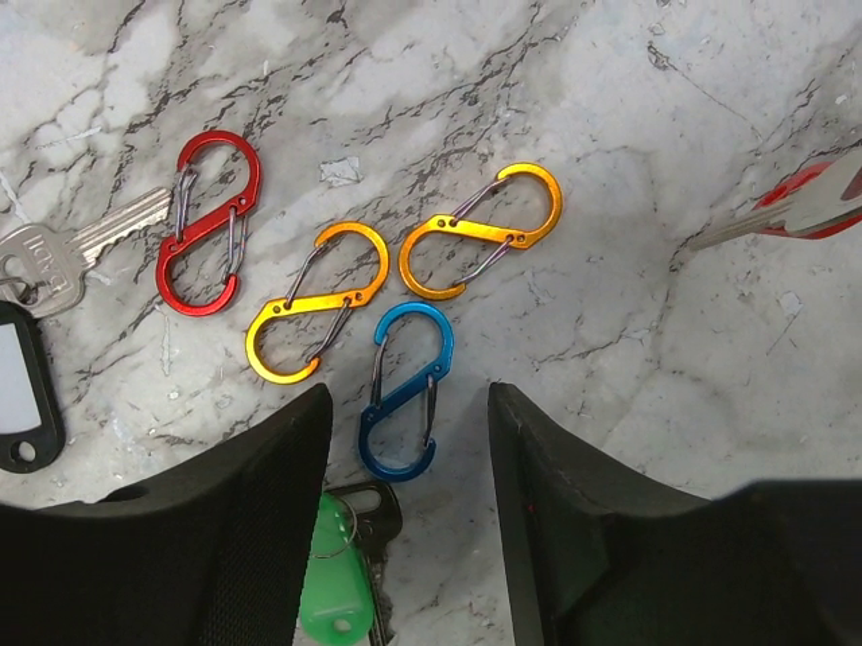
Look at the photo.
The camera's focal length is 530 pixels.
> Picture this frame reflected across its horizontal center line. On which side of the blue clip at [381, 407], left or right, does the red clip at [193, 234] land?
left
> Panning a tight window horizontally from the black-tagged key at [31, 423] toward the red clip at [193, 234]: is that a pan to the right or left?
right
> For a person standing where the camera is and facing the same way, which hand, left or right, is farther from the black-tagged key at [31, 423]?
right
